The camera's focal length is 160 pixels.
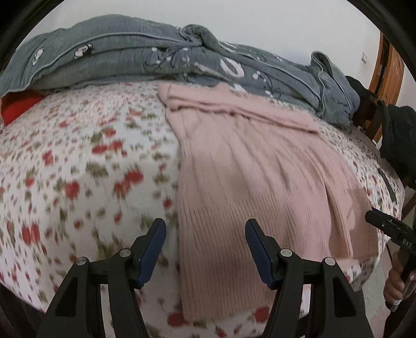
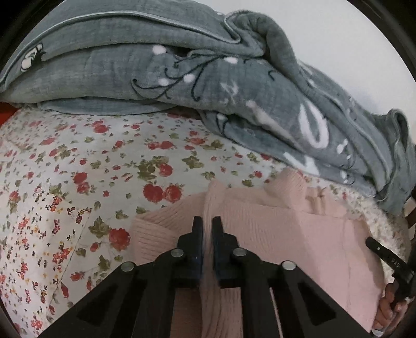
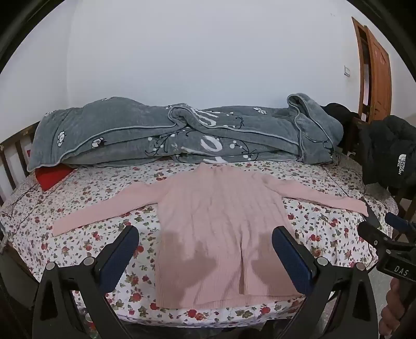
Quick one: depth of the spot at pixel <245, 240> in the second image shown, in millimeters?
approx. 134 mm
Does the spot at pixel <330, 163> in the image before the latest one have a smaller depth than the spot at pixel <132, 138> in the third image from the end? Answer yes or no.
no
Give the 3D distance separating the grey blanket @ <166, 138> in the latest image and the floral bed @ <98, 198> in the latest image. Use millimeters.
approx. 370 mm
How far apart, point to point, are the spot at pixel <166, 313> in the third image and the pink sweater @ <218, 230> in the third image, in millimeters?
approx. 226 mm
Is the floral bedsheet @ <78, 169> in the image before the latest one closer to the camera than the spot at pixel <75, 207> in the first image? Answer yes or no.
no
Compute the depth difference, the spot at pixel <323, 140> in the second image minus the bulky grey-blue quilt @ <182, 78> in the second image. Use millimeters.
approx. 42 mm
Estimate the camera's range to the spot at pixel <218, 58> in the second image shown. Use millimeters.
approx. 171 mm
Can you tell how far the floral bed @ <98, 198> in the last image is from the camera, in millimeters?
approx. 476 mm
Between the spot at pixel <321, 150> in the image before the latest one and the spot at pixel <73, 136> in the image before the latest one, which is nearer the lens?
the spot at pixel <73, 136> in the image before the latest one
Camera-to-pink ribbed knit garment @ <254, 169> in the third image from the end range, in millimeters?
approx. 167 mm
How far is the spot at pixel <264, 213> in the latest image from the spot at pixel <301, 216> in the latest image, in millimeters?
approx. 112 mm
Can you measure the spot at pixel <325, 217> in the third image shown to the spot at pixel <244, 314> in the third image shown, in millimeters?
approx. 347 mm
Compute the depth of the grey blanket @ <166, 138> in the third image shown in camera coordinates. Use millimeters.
approx. 657 mm
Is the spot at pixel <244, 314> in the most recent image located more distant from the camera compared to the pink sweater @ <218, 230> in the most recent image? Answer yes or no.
no
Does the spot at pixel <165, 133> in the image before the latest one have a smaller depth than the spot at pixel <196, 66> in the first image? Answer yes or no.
yes
